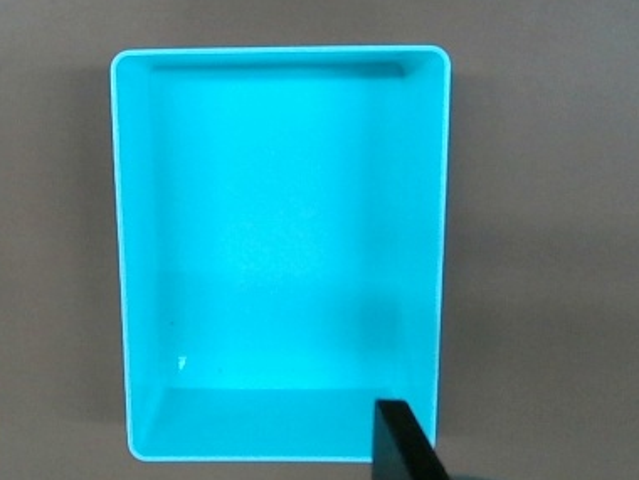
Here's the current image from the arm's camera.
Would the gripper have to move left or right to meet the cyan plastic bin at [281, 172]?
right
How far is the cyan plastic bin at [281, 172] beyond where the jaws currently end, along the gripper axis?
40.9 centimeters
